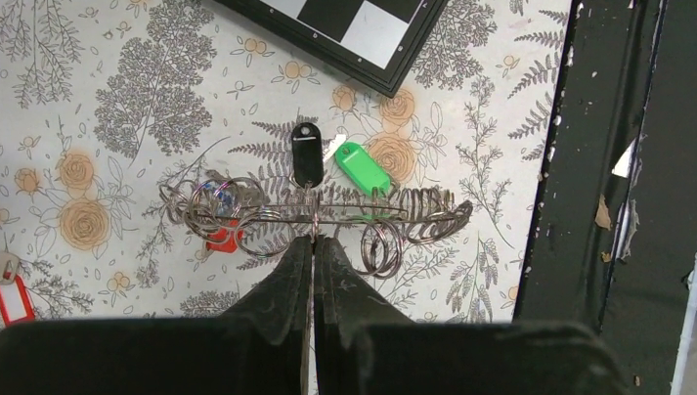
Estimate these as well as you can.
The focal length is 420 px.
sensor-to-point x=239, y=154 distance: 31.3 centimeters
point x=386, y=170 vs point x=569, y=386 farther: point x=386, y=170
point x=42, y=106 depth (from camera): 30.7 centimeters
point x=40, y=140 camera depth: 30.7 centimeters
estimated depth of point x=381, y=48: 29.5 centimeters
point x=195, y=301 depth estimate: 31.5 centimeters
